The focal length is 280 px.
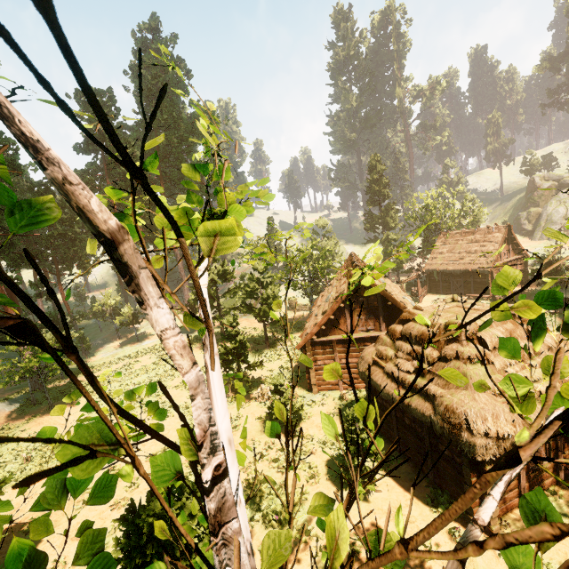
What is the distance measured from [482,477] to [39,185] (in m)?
51.0

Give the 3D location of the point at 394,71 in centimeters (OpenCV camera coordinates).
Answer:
(3059, -5931, 7925)

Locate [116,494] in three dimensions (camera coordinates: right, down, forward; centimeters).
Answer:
(-813, 1020, 1380)

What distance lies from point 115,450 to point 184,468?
670 inches

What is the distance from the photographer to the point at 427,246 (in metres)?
49.7

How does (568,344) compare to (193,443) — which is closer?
(193,443)

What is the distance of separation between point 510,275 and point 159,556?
30.1 ft

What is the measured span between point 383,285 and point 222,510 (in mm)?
2529

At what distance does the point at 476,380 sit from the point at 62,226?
4851 cm

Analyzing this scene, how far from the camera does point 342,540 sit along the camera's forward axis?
1.53m

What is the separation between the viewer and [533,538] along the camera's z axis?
85 centimetres

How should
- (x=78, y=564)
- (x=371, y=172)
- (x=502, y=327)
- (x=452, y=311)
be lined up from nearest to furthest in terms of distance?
(x=78, y=564) < (x=502, y=327) < (x=452, y=311) < (x=371, y=172)

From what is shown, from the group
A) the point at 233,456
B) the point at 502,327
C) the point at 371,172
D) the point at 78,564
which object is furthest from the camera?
the point at 371,172

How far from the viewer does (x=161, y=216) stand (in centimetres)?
393

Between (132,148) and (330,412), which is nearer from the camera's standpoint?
(330,412)

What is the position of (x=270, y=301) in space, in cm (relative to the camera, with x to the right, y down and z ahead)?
(-128, 161, 2650)

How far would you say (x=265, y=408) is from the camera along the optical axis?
19.1m

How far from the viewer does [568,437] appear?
1068 cm

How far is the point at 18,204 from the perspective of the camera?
1363 millimetres

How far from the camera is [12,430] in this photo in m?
19.3

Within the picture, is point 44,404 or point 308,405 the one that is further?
point 44,404

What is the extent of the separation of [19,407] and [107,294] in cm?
2154

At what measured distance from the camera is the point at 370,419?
2.24 metres
